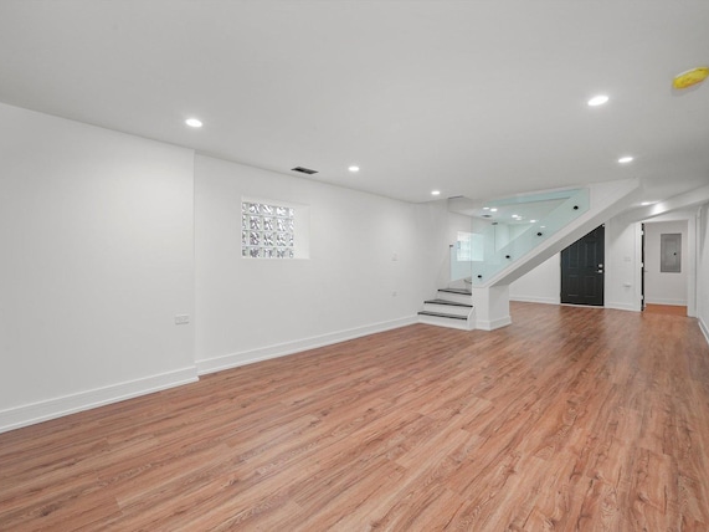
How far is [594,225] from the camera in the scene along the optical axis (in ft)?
19.6

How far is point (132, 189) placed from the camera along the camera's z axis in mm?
3172

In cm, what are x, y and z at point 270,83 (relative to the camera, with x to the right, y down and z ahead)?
(-62, -132, 230)

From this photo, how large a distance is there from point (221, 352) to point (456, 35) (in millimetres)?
3909

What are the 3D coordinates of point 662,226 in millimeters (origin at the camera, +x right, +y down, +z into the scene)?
(8997, -1160, 9848)

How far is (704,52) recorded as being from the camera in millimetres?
2042

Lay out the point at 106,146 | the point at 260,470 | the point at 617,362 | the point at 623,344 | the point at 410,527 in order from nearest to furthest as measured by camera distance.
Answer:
the point at 410,527 → the point at 260,470 → the point at 106,146 → the point at 617,362 → the point at 623,344

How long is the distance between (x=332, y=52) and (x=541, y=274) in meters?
10.4

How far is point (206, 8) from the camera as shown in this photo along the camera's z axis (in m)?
1.59

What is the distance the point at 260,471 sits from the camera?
6.74ft

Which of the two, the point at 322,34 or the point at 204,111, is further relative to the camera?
the point at 204,111

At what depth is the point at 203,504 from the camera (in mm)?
1764

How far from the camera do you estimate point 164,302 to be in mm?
3391

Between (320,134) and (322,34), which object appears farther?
(320,134)

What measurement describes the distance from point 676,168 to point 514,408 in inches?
167

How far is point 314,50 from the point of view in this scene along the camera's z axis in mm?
1930

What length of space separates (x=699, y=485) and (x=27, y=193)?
5.28m

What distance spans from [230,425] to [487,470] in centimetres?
196

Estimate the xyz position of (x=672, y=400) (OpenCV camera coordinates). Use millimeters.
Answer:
(3067, 1303, 3258)

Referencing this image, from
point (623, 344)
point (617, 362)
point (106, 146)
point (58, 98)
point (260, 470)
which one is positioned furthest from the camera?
point (623, 344)

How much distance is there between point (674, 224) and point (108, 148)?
13334 mm

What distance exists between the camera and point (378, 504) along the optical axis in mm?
1798

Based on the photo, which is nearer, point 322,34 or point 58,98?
point 322,34
